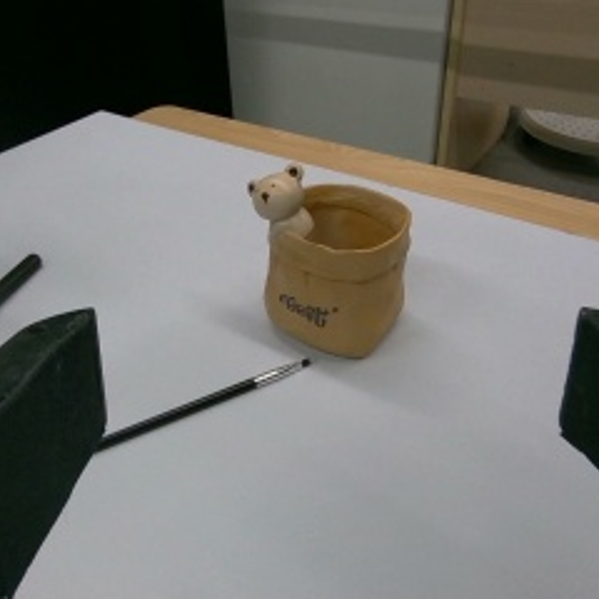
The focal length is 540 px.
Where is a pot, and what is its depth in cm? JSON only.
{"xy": [335, 268], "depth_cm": 27.6}
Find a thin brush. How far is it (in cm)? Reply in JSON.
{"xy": [200, 403], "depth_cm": 29.4}
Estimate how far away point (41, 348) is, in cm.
7.8
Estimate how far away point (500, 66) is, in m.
1.367
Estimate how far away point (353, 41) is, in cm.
149.4
